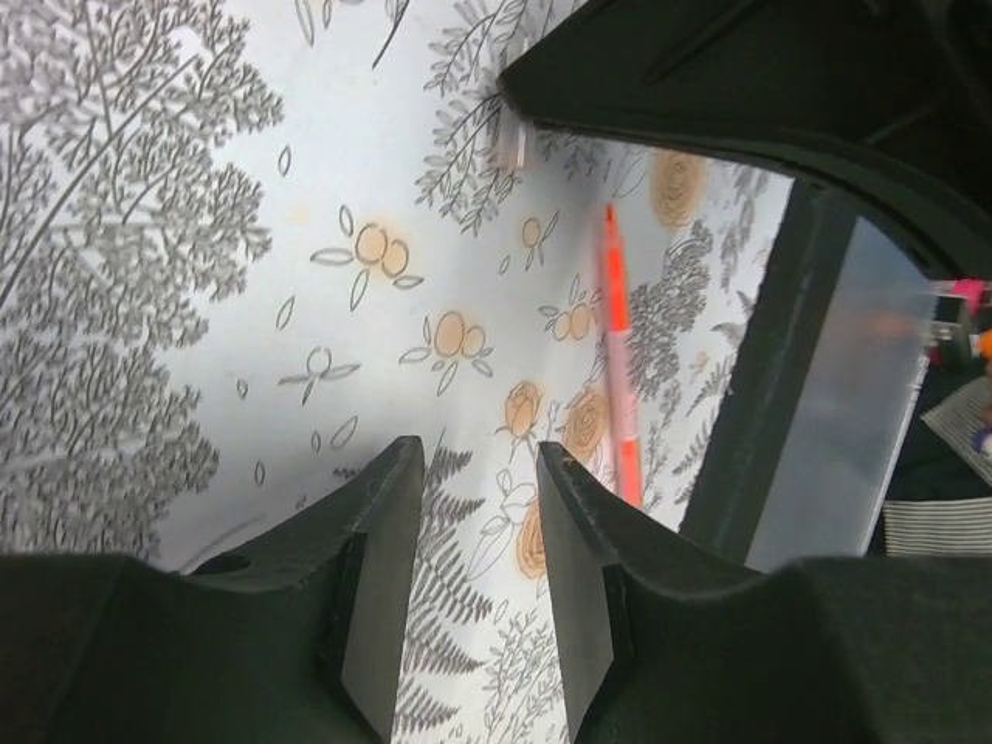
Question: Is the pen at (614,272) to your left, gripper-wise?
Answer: No.

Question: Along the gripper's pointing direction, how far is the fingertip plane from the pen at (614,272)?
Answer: The pen at (614,272): 9.0 centimeters.

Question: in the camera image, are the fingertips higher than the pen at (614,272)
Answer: No.

